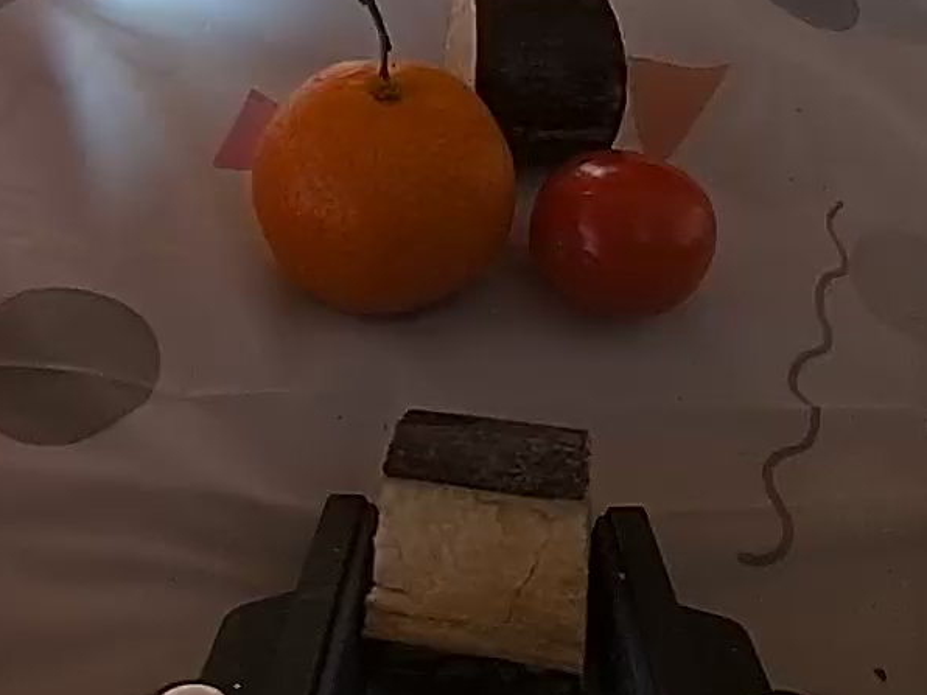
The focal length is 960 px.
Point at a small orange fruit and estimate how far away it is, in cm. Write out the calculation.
Location: (380, 182)
Endpoints: (251, 188), (514, 188)
Apparent size = 514 − 251 = 263 px
Physical size ≈ 4.0 cm
Depth = focal length × physical size ÷ apparent size = 960 × 4.0 ÷ 263 = 14.6 cm
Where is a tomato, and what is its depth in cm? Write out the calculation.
Location: (622, 230)
Endpoints: (529, 233), (714, 233)
Apparent size = 714 − 529 = 185 px
Physical size ≈ 3.0 cm
Depth = focal length × physical size ÷ apparent size = 960 × 3.0 ÷ 185 = 15.6 cm
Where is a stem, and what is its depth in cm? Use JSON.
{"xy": [389, 84], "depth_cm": 14.0}
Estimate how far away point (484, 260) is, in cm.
14.8
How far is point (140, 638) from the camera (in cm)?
10.7
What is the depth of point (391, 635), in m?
0.10
